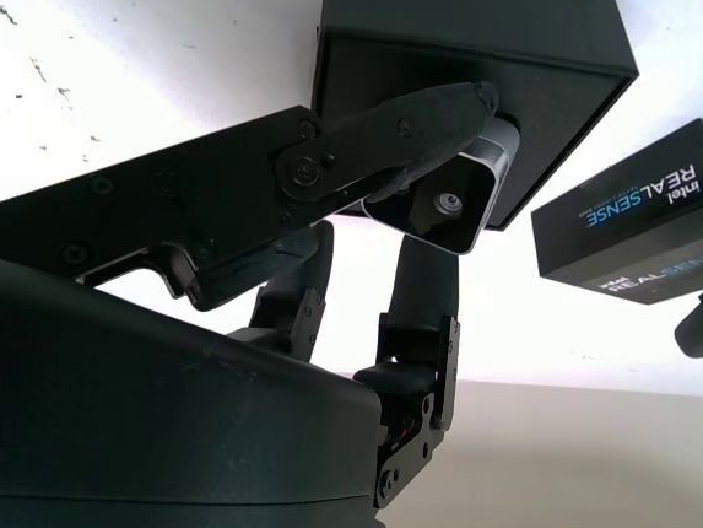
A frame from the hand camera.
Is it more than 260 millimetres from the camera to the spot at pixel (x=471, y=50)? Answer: no
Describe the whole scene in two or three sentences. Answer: Black robotic gripper fingers reach in from the left and bottom of the view, over a pale surface. One of them is at a small, hollow grey and black object with rounded corners, which is against a large black box at the top. A dark box with Intel RealSense lettering is at the right.
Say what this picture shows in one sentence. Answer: A close-up view shows black robotic gripper fingers near a hollow rounded object and a black box, with an Intel RealSense box off to the right.
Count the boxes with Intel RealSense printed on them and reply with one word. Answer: One
